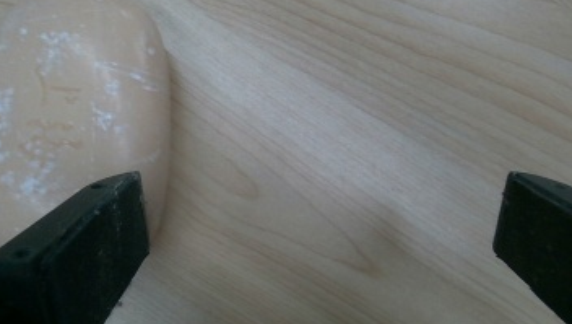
Query: distance from camera to point 338,181 (inches)? Leave out the unit.
Result: 5.0
Query: Any soap bar in view? Return a boolean.
Result: true
